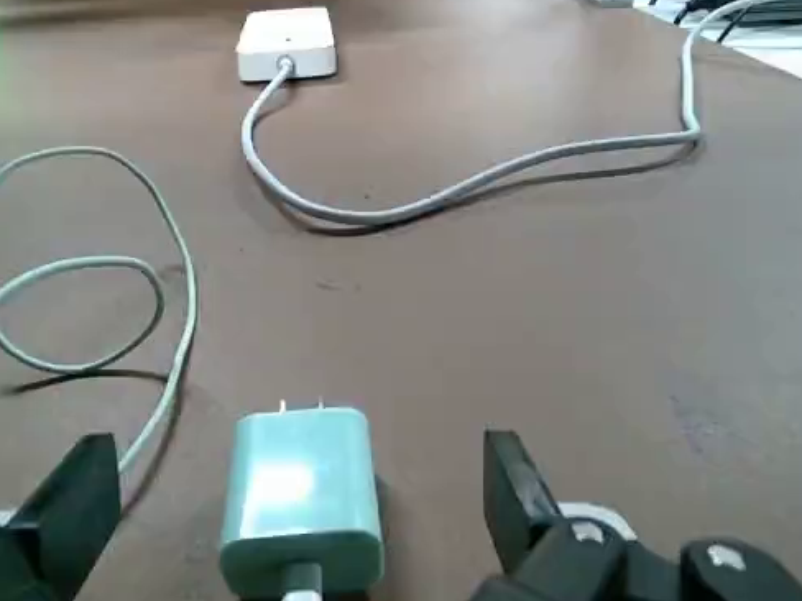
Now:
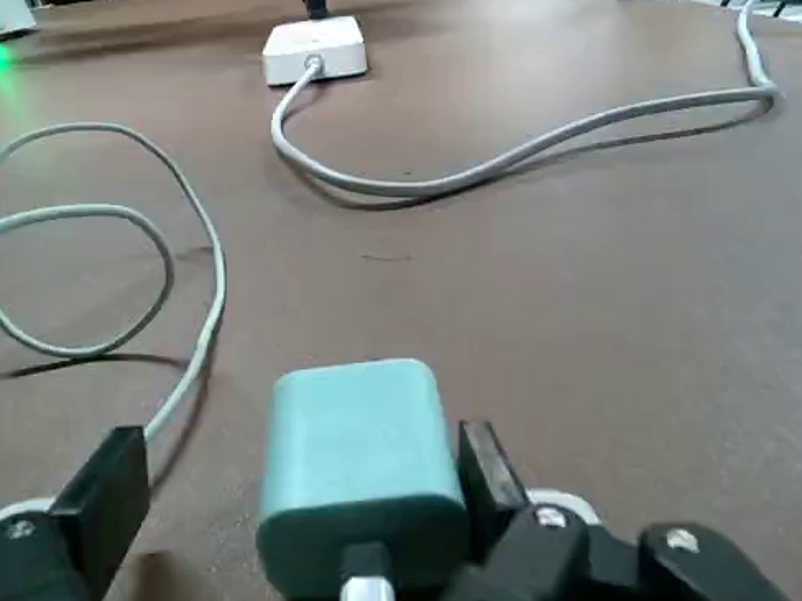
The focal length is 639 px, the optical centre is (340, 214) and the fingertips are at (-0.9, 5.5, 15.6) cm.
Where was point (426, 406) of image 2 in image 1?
[357, 451]
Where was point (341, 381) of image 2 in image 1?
[288, 425]
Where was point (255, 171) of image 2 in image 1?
[224, 181]
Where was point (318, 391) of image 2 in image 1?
[269, 433]
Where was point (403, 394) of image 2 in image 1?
[338, 440]
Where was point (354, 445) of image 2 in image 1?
[296, 484]
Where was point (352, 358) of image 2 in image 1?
[304, 397]
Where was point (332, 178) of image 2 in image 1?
[297, 203]
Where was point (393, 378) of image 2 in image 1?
[332, 425]
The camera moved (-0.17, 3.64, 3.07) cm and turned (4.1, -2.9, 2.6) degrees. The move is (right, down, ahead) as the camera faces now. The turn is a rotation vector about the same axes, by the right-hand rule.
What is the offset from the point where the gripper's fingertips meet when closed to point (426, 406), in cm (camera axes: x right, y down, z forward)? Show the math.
Same point in image 1: (357, 451)
Lens distortion: small
With the camera's turn undone = (357, 451) rotated by (-4.1, 2.9, -2.6) degrees = (403, 504)
Parallax in y = 504 − 406 = 98 px
Pixels from centre = 504 − 214 = 290 px
Depth = (focal length × move down − pixels from centre × move ahead) ÷ parallax = (639 × 3.64 − 290 × 3.07) ÷ 98 = (2325.96 − 890.3) ÷ 98 = 1435.66 ÷ 98 = 14.6 cm
Right of the camera = (x − centre x) × depth ÷ focal length = (426 − 340) × 14.6 ÷ 639 = 2.0 cm
Down from the camera = (y − centre y) × depth ÷ focal length = (406 − 214) × 14.6 ÷ 639 = 4.4 cm
Offset = (right, down, depth) − fingertips = (2.0, 4.4, 14.6) − (-0.9, 5.5, 15.6) = (2.9, -1.1, -1.0) cm
Between the fingers? maybe
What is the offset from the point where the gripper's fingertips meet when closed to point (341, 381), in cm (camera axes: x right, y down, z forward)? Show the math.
Same point in image 1: (288, 425)
Lens distortion: small
With the camera's turn undone = (288, 425) rotated by (-4.1, 2.9, -2.6) degrees = (330, 478)
Parallax in y = 478 − 381 = 97 px
Pixels from centre = 478 − 214 = 264 px
Depth = (focal length × move down − pixels from centre × move ahead) ÷ parallax = (639 × 3.64 − 264 × 3.07) ÷ 97 = (2325.96 − 810.48) ÷ 97 = 1515.48 ÷ 97 = 15.6 cm
Right of the camera = (x − centre x) × depth ÷ focal length = (341 − 340) × 15.6 ÷ 639 = 0.0 cm
Down from the camera = (y − centre y) × depth ÷ focal length = (381 − 214) × 15.6 ÷ 639 = 4.1 cm
Offset = (right, down, depth) − fingertips = (0.0, 4.1, 15.6) − (-0.9, 5.5, 15.6) = (0.9, -1.4, 0.0) cm
Between the fingers? maybe
